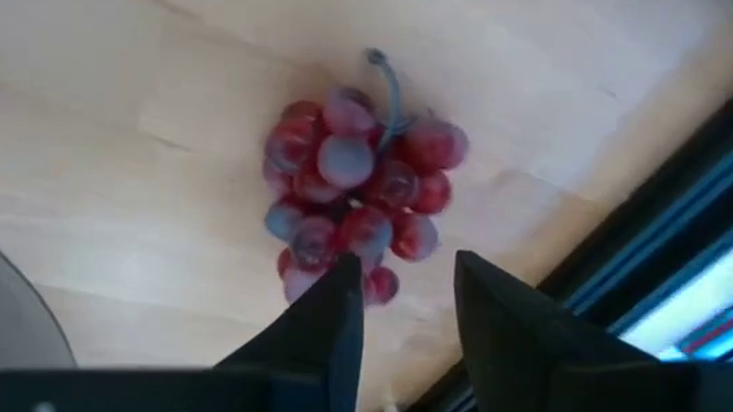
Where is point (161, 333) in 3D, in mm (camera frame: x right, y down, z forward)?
(-106, 66, 221)

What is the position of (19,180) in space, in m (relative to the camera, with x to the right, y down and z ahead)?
(-0.129, -0.010, 0.156)

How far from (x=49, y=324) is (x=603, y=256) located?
285 millimetres

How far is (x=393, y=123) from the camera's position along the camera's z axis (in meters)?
0.173

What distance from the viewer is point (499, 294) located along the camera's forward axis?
0.081 m

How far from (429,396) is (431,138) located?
21.3cm

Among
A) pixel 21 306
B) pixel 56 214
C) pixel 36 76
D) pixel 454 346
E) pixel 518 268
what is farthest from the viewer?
pixel 454 346

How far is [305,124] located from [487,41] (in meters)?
0.073

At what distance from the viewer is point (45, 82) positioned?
0.139 meters

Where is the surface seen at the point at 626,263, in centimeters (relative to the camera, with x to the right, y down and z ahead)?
(14.1, 3.1, 24.1)

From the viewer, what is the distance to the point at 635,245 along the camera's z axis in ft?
0.776

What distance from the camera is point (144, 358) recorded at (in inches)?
9.06

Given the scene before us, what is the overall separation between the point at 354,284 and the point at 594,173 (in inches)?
6.67

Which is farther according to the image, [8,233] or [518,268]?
[518,268]

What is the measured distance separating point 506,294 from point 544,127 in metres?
0.129

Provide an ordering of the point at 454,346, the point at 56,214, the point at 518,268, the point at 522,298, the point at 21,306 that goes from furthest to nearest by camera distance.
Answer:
1. the point at 454,346
2. the point at 518,268
3. the point at 21,306
4. the point at 56,214
5. the point at 522,298

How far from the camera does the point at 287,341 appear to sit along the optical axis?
6.3 cm

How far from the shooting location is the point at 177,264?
0.645 ft

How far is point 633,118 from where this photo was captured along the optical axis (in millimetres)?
197

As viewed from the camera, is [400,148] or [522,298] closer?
[522,298]

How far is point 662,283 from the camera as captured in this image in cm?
25.7

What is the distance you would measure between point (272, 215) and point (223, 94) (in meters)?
0.050

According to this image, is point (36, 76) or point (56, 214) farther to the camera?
point (56, 214)
